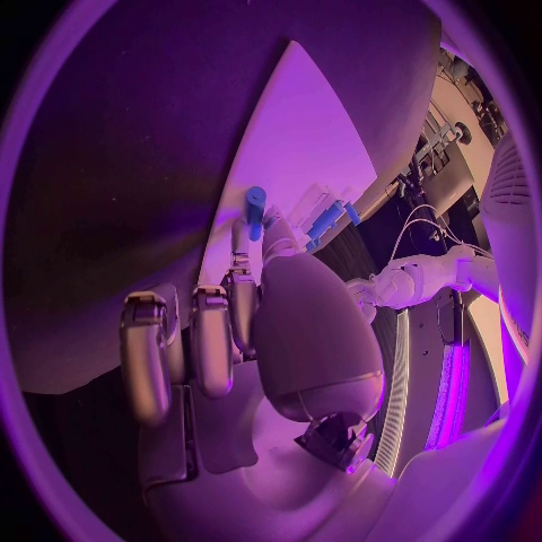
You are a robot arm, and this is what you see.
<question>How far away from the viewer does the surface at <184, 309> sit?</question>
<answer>The depth is 9.0 inches.</answer>
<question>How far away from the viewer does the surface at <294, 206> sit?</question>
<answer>The depth is 6.9 inches.</answer>
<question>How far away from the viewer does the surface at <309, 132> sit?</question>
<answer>The depth is 3.6 inches.</answer>
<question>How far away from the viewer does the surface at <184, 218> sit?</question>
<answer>The depth is 3.7 inches.</answer>
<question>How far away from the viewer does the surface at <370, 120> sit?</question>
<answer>The depth is 4.3 inches.</answer>
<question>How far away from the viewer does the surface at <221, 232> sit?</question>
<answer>The depth is 5.1 inches.</answer>
